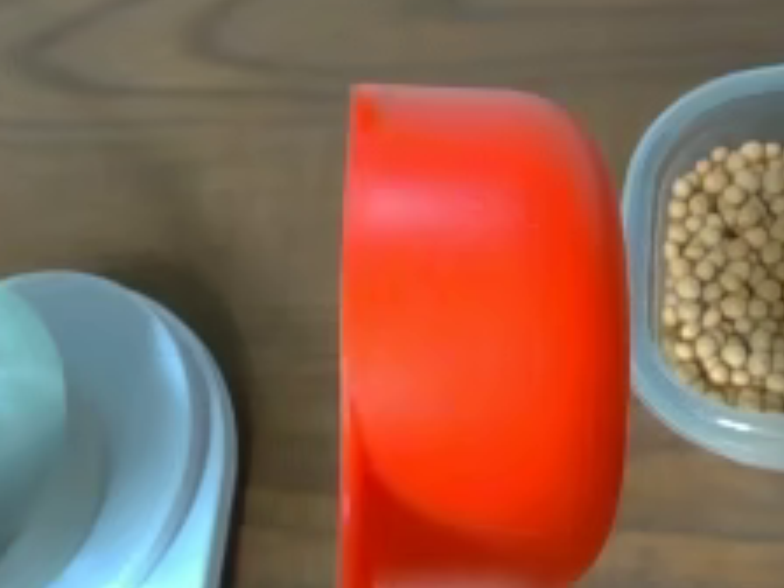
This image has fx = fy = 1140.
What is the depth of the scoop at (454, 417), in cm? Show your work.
Physical size ≈ 2.5 cm
Opposite edges: (342, 416), (626, 419)
Size in the image = √((626 − 342)² + (419 − 416)²) = 284 px
Distance from the camera = focal length × physical size ÷ size in the image = 1140 × 2.5 ÷ 284 = 10.0 cm
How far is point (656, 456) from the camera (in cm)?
35.8
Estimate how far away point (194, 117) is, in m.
0.483
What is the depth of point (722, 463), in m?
0.351
